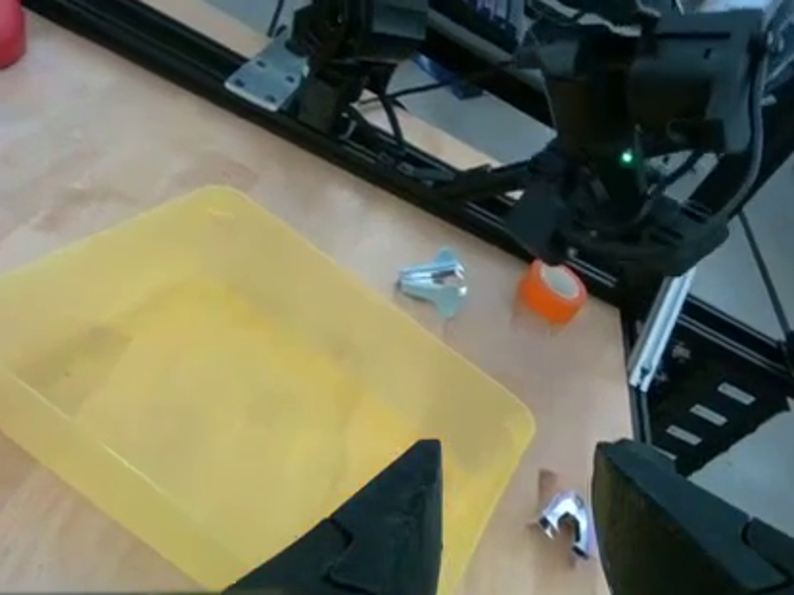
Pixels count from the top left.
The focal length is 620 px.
What's the approach distance from the fingertips to the yellow tray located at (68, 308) (millimetres)? A rough figure will do. Spell it out.
two hundred twenty-five millimetres
Looking at the image, is the yellow tray situated on the gripper's left or right?
left
